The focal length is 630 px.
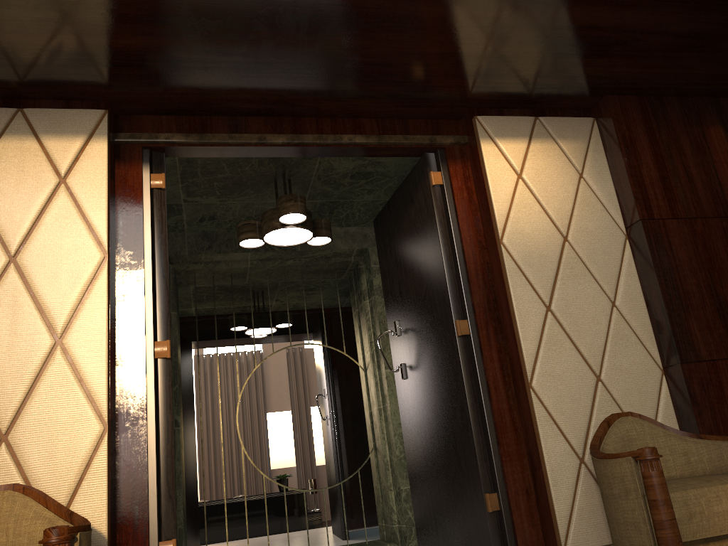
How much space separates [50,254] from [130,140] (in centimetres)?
58

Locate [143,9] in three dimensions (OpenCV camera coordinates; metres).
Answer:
(-0.70, -0.83, 2.00)

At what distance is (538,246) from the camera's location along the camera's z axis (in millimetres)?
2591

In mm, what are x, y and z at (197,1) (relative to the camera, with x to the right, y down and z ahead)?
(-525, -857, 1993)

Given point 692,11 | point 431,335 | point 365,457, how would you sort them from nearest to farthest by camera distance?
point 692,11, point 431,335, point 365,457

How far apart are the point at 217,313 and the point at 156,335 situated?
1.85 m

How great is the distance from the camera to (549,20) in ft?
7.52

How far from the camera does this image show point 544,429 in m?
2.34

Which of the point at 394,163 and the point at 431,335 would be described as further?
the point at 394,163

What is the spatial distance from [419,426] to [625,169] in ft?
4.82

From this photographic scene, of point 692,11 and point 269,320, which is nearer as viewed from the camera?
point 692,11

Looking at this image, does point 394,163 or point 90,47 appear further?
point 394,163

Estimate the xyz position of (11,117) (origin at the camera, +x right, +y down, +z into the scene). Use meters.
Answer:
(-1.28, -0.56, 2.28)

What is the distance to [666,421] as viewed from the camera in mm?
2458

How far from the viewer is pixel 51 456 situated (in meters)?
1.95

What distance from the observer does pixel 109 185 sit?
231 centimetres

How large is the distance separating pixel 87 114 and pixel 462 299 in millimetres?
1628

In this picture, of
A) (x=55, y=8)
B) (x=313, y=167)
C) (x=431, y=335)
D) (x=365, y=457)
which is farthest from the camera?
(x=365, y=457)

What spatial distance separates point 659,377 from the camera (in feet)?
8.26

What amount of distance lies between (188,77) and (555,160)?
1.56 metres

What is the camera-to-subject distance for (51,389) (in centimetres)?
201

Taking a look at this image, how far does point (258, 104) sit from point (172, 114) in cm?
35

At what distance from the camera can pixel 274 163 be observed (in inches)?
128
